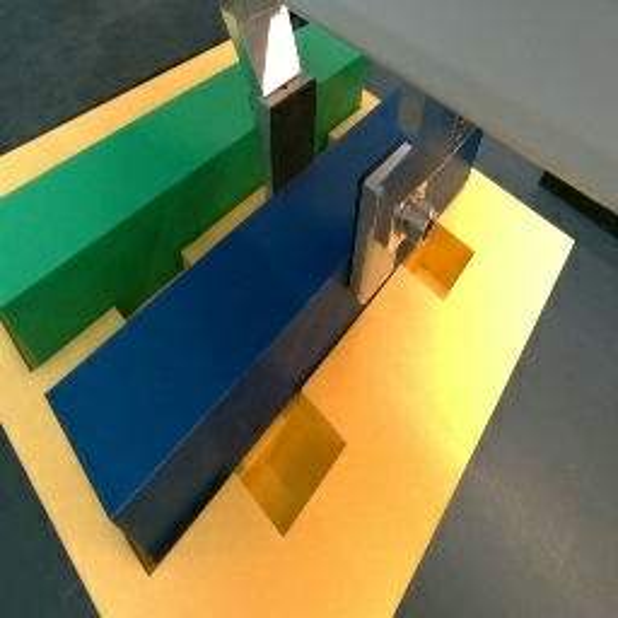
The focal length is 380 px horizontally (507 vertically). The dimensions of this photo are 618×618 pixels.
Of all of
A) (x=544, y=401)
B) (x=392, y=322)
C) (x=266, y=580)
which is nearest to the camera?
(x=266, y=580)

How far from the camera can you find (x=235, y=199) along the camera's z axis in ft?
0.592

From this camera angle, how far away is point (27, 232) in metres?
0.130

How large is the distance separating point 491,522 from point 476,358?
0.222ft

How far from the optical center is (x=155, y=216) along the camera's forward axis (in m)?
0.148

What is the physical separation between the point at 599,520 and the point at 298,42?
0.795ft

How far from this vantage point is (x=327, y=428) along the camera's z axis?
5.56 inches

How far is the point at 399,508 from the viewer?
0.125 meters

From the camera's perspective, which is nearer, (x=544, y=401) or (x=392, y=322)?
(x=392, y=322)

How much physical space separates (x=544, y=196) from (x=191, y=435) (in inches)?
12.34

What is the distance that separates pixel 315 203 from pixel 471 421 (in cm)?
8.5

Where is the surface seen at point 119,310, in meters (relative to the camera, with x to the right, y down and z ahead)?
(-0.075, 0.000, 0.155)

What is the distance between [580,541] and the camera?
0.584 ft

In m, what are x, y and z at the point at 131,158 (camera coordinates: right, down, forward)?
(-0.069, -0.047, 0.153)

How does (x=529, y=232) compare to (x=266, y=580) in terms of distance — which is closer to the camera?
(x=266, y=580)

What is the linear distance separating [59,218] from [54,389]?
0.057 meters

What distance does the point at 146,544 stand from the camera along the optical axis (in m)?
0.105

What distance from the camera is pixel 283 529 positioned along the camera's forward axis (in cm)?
14.4

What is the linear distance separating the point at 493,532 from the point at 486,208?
12.2 cm

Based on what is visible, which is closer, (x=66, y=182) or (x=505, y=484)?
(x=66, y=182)

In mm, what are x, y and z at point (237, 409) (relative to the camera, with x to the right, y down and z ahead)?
(-19, 22, 112)

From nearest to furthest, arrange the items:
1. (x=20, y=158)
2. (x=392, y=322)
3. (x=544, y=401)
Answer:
(x=392, y=322) → (x=20, y=158) → (x=544, y=401)

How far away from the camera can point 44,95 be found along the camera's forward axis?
26.6 centimetres
